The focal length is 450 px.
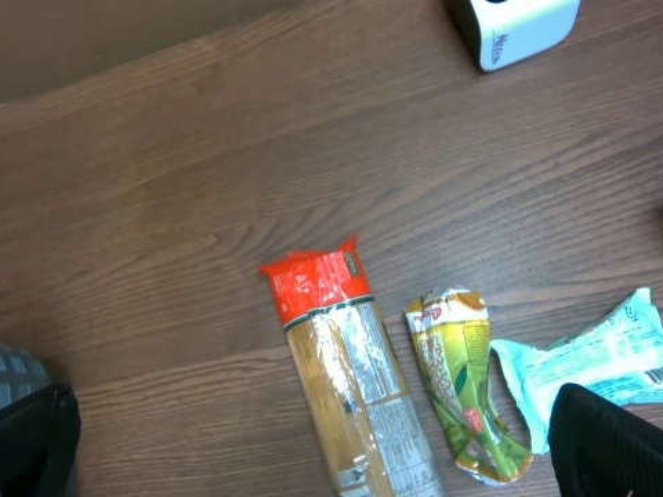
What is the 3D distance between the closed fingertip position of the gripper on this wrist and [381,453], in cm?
26.8

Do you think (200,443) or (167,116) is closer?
(200,443)

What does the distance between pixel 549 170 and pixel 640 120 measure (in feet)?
0.296

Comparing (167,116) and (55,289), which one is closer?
(55,289)

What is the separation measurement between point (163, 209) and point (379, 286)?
0.244 m

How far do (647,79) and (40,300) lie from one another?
63.9cm

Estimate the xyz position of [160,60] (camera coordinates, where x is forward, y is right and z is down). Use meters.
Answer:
(0.534, -0.208, -0.230)

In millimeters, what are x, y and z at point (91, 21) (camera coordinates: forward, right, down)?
(516, -286, -271)

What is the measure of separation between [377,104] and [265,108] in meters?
0.121

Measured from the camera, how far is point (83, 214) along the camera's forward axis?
1.605 feet

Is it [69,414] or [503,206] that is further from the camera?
[503,206]

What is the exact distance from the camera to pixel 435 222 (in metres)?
0.415

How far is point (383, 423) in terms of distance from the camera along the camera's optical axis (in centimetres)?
33.9

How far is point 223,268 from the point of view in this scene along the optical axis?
440 mm

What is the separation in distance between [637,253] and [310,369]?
28.4 cm

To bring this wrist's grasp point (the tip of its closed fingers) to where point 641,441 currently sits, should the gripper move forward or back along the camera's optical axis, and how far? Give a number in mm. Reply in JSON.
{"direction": "back", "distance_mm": 26}

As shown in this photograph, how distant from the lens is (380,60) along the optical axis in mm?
477

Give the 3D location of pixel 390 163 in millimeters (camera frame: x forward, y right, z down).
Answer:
(440, 56, -83)

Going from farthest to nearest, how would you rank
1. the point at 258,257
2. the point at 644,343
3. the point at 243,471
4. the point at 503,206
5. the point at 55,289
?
the point at 55,289 > the point at 258,257 > the point at 503,206 > the point at 243,471 > the point at 644,343

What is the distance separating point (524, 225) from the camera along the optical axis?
15.79 inches

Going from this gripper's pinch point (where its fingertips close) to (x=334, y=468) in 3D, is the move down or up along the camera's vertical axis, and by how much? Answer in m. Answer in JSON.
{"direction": "down", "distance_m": 0.135}

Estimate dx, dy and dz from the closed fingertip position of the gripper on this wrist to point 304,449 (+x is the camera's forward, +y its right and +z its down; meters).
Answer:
(0.284, -0.017, 0.137)

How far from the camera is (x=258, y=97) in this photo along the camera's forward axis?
49.1 cm

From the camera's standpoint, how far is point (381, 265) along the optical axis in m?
0.413

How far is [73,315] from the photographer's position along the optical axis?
455 mm

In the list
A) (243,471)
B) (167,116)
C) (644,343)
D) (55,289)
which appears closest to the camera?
(644,343)

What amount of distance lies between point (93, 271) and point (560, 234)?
1.503 ft
